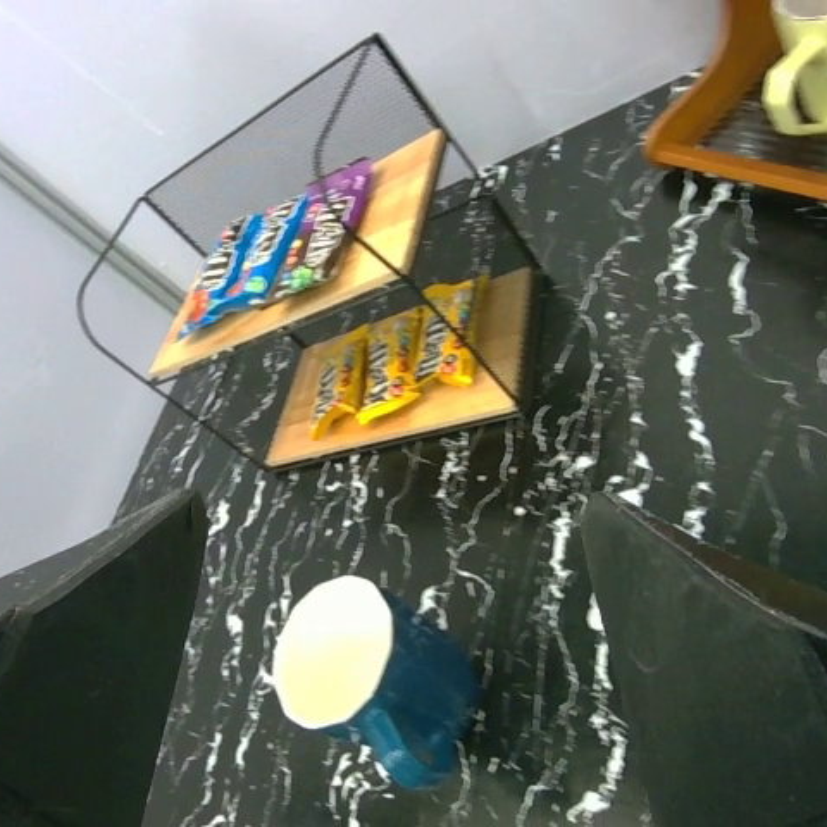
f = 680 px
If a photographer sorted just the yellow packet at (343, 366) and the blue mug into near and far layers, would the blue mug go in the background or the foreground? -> the foreground
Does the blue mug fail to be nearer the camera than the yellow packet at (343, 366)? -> no
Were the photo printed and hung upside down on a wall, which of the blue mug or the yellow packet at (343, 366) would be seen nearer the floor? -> the yellow packet
